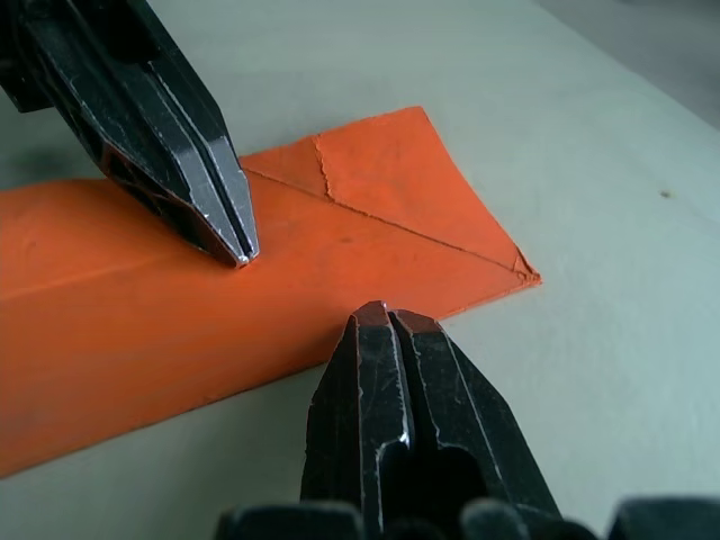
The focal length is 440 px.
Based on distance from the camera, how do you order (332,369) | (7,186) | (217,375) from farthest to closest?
(7,186), (217,375), (332,369)

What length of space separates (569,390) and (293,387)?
0.063 m

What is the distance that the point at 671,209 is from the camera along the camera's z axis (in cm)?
13.9

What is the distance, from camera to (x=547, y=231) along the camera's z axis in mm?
128

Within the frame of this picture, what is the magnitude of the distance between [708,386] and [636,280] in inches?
1.22

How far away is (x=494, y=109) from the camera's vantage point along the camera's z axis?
0.521ft

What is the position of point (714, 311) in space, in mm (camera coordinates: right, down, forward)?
(93, 12, 114)

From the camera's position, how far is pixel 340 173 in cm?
13.6

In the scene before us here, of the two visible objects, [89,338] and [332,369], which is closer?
[332,369]

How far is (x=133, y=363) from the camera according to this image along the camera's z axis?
0.096m

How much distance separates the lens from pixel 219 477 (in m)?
0.084

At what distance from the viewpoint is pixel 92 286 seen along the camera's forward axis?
105 mm

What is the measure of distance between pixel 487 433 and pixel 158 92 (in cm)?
10.1

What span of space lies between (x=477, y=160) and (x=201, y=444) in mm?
113

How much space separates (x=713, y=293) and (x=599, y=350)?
0.041m

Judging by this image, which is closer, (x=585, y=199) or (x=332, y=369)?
(x=332, y=369)

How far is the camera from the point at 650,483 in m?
0.090

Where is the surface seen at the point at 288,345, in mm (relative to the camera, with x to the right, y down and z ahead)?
(-17, 18, 102)

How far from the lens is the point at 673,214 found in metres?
0.138

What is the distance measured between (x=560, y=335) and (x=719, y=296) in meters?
0.048

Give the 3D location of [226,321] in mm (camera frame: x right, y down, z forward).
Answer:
(-32, 13, 104)

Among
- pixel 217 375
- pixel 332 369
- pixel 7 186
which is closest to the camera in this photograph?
pixel 332 369

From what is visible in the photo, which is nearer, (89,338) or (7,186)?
(89,338)
